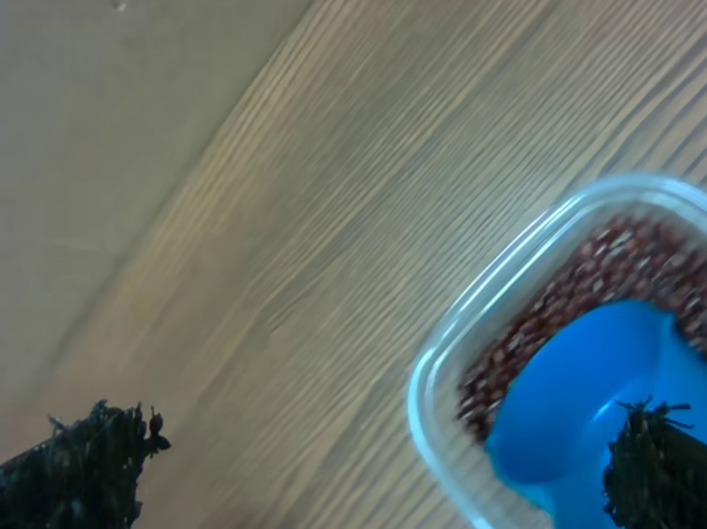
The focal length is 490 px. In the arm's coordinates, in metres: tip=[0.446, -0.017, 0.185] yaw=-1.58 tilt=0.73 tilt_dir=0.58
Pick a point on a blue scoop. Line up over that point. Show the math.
Blue scoop: at (619, 357)
Spot straight below the gripper: (515, 382)
Offset right in the picture ≈ 0.041 m
Offset up in the picture ≈ 0.011 m
Picture right, in the arm's axes = (cos(yaw), sin(yaw)) = (cos(-1.58), sin(-1.58)) = (-0.009, -1.000)
Picture up, in the arm's axes = (-sin(yaw), cos(yaw)) = (1.000, -0.009)
Move = offset right × picture right + offset up × picture up = 0.041 × (-0.009, -1.000) + 0.011 × (1.000, -0.009) = (0.011, -0.041) m
New position = tip + move = (0.446, -0.017) + (0.011, -0.041) = (0.457, -0.058) m
Length of the move = √(0.011² + (-0.041)²) = 0.042 m
Already lined up (within 0.02 m)? 0.042 ≥ 0.02, so no
